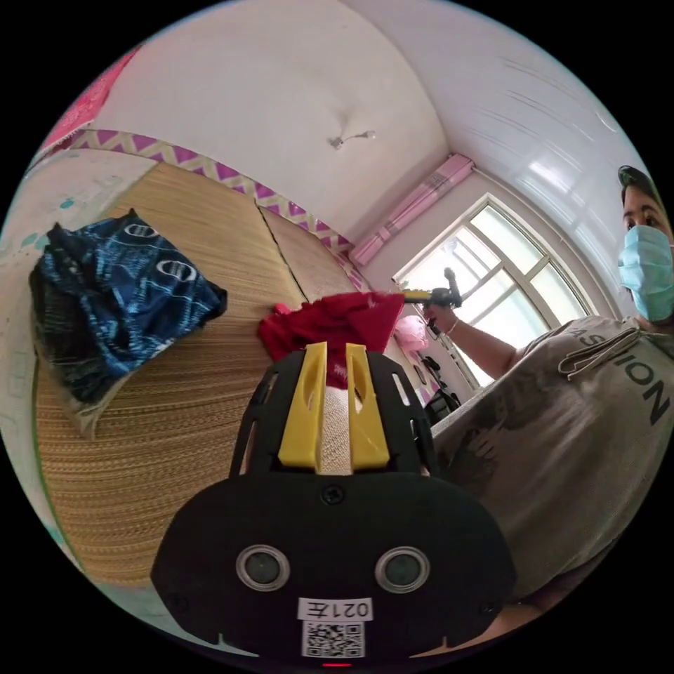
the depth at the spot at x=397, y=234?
Maybe 242 centimeters.
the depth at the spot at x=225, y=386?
Maybe 32 centimeters.
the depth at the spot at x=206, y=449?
Maybe 23 centimeters.
